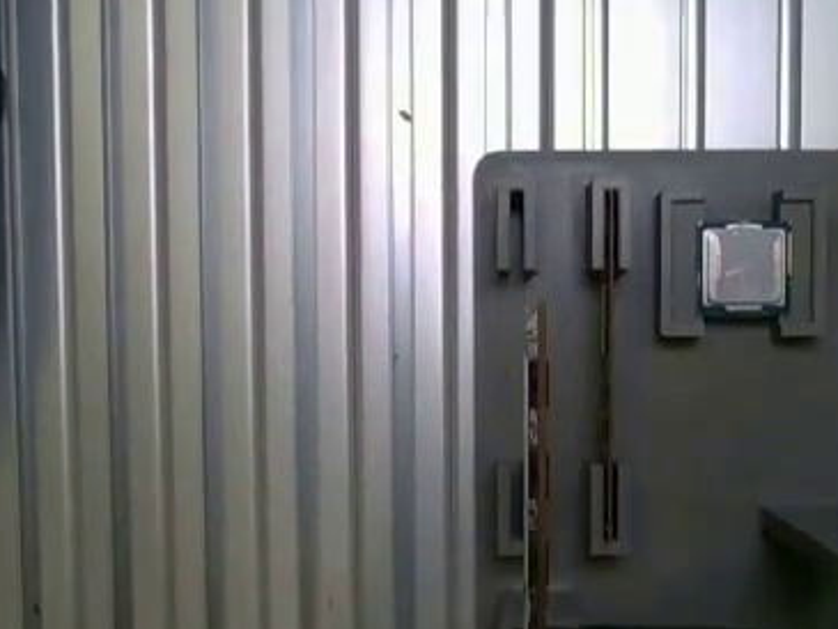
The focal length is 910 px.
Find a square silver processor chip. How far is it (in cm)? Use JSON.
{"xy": [747, 255], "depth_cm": 35.2}
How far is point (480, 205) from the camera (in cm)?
36.6
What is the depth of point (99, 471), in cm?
37.9
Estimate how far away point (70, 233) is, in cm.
37.4
